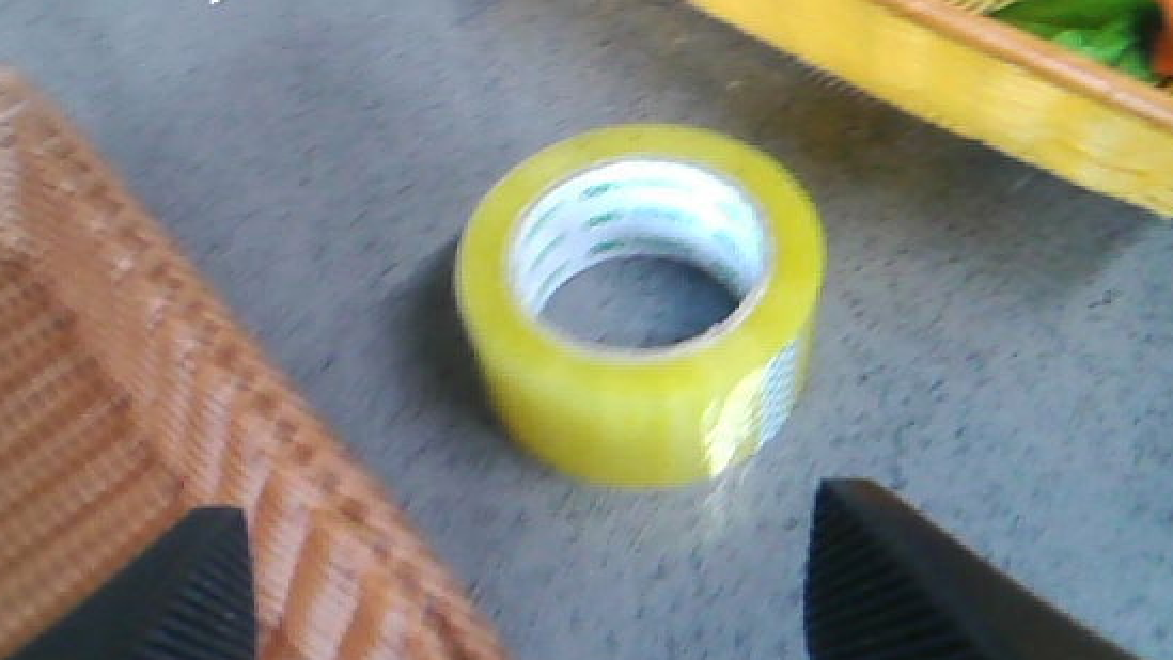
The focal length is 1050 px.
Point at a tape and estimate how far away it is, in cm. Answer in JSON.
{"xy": [663, 415], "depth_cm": 29.6}
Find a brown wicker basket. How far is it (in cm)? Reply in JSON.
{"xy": [69, 387], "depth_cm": 36.2}
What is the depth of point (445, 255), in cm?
39.7
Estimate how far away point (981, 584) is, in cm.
8.8
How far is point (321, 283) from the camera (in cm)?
39.4
